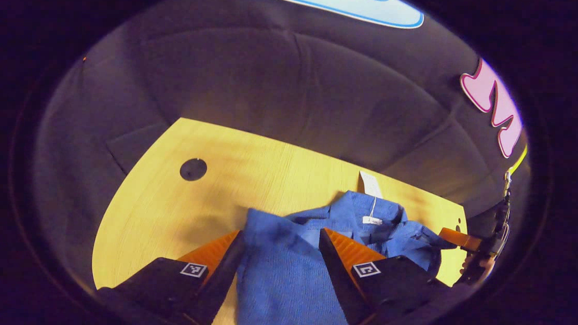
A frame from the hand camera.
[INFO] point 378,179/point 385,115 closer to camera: point 385,115
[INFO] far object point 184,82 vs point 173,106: point 173,106
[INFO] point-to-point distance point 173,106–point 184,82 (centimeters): 11
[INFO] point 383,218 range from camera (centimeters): 29
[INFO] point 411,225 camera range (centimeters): 28
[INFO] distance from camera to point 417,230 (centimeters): 27
